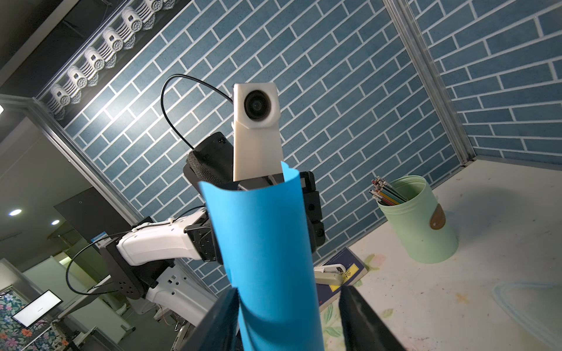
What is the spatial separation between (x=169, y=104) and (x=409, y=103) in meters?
0.74

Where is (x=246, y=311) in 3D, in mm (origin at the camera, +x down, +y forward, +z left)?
(53, 87, 17)

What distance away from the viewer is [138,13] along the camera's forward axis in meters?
0.53

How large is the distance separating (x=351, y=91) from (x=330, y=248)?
50.7 centimetres

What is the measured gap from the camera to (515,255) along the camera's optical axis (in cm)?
35.2

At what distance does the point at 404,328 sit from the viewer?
37.0cm

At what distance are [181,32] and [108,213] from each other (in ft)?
2.09

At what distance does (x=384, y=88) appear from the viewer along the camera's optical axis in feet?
2.00

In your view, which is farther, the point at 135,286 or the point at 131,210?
the point at 131,210

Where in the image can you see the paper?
[267,258]

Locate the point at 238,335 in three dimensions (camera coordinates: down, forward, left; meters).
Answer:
(0.075, 0.103, 0.024)

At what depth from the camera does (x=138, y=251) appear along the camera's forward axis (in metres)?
0.34

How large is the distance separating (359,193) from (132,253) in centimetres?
63.6

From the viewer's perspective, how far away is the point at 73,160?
60.3 cm

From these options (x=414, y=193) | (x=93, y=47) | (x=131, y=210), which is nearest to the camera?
(x=414, y=193)

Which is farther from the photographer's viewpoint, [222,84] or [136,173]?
[136,173]

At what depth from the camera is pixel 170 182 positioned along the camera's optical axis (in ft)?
2.13

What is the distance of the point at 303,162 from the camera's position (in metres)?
0.65
